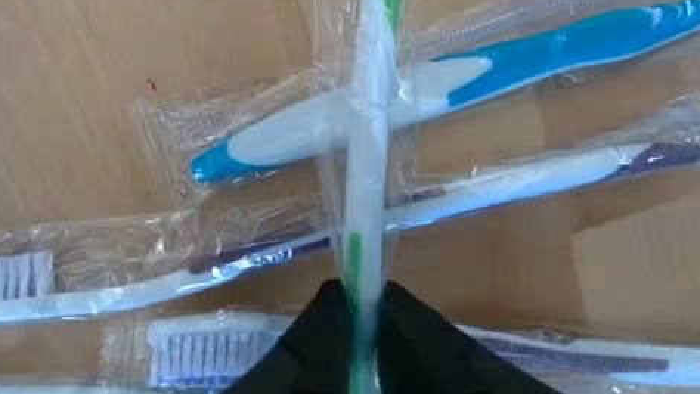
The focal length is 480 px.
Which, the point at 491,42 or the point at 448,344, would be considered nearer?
the point at 448,344

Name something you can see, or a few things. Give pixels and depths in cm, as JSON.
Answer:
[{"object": "green toothbrush", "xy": [365, 151], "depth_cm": 11.2}, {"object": "blue toothbrush", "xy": [470, 78], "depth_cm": 10.7}]

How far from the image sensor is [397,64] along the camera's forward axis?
0.113m

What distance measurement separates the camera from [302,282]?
0.394ft

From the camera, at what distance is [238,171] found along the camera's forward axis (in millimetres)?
112

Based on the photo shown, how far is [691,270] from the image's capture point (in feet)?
0.420

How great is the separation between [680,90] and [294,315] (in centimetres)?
10.8

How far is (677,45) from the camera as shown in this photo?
0.119 m

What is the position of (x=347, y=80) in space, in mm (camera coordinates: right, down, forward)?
(-1, -27, 113)

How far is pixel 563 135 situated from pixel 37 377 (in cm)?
14.8

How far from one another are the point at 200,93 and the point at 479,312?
88 mm

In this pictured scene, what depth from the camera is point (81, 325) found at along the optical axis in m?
0.118

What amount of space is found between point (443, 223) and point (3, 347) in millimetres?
118

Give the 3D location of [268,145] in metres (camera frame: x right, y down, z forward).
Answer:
(-0.019, -0.012, 0.113)

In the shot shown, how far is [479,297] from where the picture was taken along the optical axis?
12.5 centimetres

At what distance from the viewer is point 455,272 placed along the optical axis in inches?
4.84
